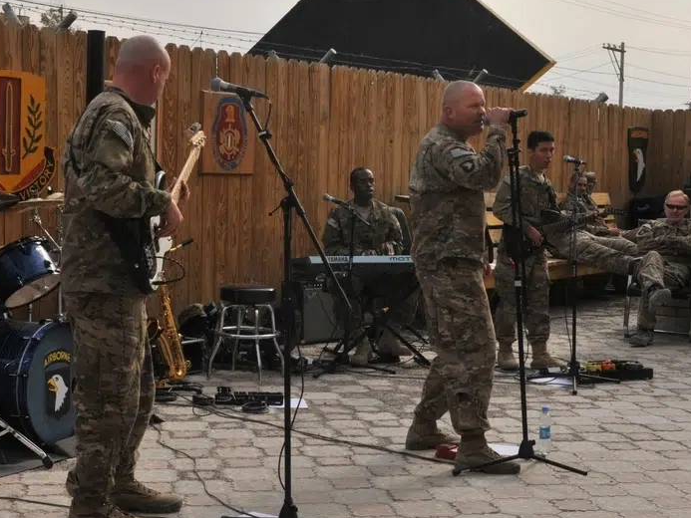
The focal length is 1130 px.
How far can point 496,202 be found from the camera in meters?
10.0

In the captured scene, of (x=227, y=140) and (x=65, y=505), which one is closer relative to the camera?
(x=65, y=505)

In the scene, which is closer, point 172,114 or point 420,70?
point 172,114

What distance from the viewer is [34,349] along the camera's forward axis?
6244mm

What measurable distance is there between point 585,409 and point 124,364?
4.34m

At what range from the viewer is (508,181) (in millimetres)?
9807

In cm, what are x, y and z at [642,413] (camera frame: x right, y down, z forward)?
(211, 110, 807)

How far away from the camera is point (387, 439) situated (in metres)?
7.04

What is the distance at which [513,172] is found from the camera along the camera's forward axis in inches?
260

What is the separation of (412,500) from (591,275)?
34.4ft

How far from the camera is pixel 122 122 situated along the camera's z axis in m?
4.66

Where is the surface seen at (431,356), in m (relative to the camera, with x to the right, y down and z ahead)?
(0.78, 0.88, 10.23)

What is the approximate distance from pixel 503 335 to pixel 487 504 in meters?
4.14

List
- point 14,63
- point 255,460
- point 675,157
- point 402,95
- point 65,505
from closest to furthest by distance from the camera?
point 65,505
point 255,460
point 14,63
point 402,95
point 675,157

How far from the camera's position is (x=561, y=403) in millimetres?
8342

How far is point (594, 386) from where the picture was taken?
9131 mm

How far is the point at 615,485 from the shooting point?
19.9 feet

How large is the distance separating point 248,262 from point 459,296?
4.61 metres

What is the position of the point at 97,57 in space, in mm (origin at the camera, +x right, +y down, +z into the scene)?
(-1595, -1297, 7190)

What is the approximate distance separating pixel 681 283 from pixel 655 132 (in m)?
6.77

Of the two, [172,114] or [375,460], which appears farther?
[172,114]

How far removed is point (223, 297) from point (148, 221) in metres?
4.37

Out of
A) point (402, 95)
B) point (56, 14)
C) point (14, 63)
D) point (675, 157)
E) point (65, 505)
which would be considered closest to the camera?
point (65, 505)
